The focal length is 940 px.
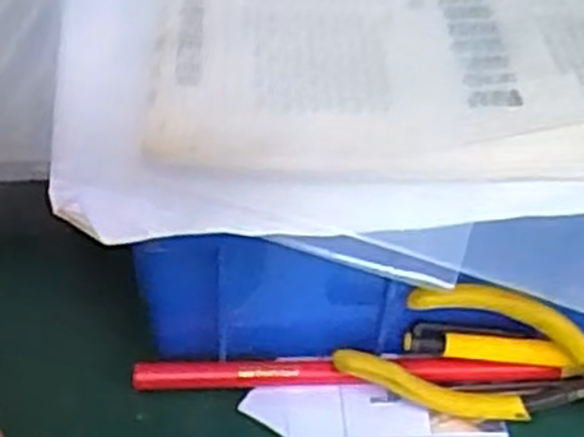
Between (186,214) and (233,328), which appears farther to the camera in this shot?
(233,328)

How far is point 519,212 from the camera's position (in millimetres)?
264

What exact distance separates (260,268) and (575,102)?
0.109 metres

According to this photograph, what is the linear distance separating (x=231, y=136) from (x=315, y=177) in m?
0.028

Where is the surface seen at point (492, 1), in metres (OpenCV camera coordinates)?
(0.065, -0.071, 0.321)

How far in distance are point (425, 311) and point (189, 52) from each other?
0.378 ft

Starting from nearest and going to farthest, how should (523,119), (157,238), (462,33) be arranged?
(157,238) → (523,119) → (462,33)

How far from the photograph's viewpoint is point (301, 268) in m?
0.313

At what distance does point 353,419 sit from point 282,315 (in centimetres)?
4.4

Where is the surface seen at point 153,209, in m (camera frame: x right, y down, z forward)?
(-0.038, -0.002, 0.256)

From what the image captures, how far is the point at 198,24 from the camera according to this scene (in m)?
0.311

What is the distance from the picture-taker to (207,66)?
0.296 meters

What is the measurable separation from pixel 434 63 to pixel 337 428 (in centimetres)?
12.5

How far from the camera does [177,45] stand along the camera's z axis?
11.96 inches

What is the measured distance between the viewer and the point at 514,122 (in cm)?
28.2

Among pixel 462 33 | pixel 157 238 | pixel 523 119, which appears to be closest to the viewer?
pixel 157 238

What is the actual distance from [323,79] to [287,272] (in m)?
0.064

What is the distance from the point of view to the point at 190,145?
274 mm

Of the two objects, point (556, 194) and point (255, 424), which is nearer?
point (556, 194)

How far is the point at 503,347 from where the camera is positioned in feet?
1.077

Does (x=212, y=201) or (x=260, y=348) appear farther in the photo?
(x=260, y=348)

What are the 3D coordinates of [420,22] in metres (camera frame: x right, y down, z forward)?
(0.041, -0.064, 0.319)

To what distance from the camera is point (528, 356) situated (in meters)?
0.330
